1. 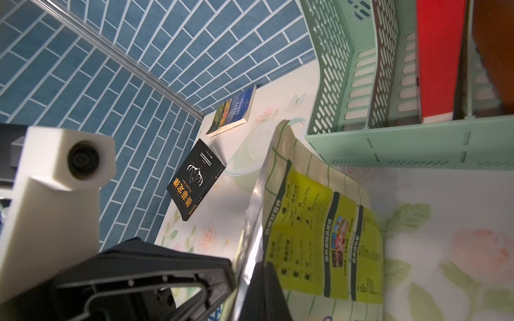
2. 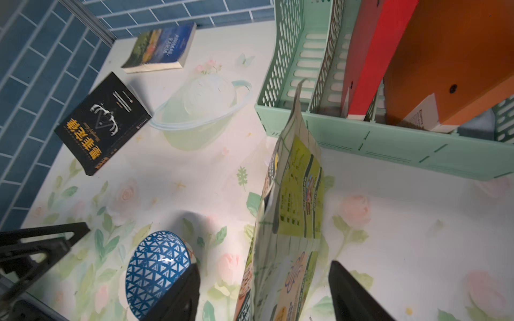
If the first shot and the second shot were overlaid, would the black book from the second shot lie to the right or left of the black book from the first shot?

Left

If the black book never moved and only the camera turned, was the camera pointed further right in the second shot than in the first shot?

Yes

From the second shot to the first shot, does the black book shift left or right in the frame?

Right

